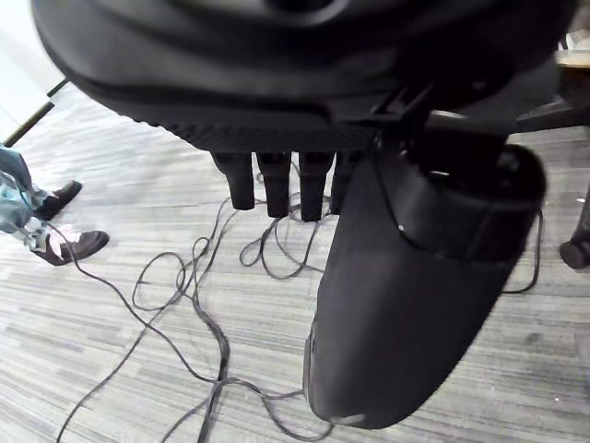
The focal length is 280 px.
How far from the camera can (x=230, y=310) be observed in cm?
71.9

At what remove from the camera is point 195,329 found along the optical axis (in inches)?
28.37

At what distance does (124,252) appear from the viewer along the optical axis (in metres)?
0.998

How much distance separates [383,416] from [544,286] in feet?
2.047

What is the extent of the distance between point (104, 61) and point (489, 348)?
62.7 centimetres

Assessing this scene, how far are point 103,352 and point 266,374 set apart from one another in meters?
0.513

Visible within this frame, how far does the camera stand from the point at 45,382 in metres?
0.776

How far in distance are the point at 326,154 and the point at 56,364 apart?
1100 millimetres

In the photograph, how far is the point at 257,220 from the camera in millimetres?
877

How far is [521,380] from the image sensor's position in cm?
45.9

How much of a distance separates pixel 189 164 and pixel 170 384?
869mm

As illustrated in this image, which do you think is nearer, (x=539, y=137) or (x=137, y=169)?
(x=539, y=137)

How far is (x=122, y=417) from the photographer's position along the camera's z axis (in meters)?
0.648

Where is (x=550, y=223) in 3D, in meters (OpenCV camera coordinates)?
(0.532, -0.018, 0.610)

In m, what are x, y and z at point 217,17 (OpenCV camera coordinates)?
(-0.014, -0.033, 0.042)

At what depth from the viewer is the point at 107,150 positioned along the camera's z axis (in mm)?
1572

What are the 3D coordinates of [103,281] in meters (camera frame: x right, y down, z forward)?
(-0.694, 0.165, 0.947)

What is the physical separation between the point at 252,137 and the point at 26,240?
1.442m

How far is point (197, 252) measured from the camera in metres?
0.880

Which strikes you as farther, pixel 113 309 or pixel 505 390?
pixel 113 309

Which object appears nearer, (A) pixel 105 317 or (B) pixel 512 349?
(B) pixel 512 349

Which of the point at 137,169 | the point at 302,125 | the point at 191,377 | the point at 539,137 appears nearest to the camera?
the point at 302,125

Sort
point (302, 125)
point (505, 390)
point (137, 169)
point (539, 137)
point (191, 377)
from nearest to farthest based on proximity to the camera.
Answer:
point (302, 125) < point (505, 390) < point (191, 377) < point (539, 137) < point (137, 169)
